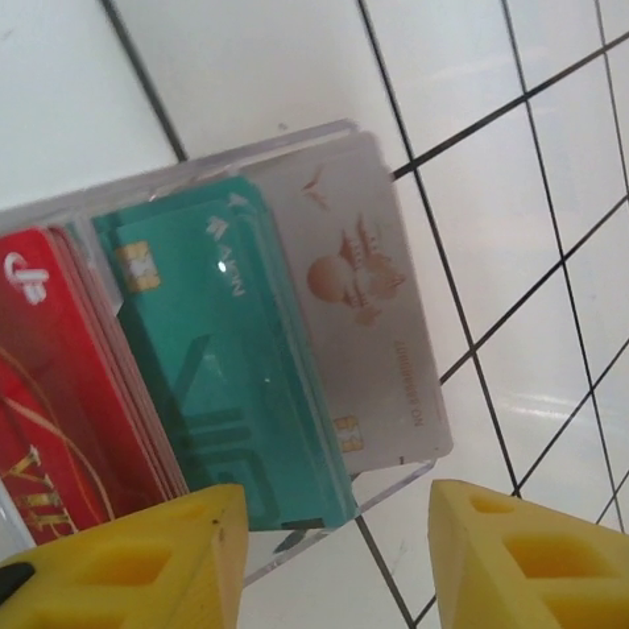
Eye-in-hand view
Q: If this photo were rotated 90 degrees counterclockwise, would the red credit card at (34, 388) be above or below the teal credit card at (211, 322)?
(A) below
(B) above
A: (A)
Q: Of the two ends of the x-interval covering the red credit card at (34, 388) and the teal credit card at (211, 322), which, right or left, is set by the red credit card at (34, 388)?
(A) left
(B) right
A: (A)
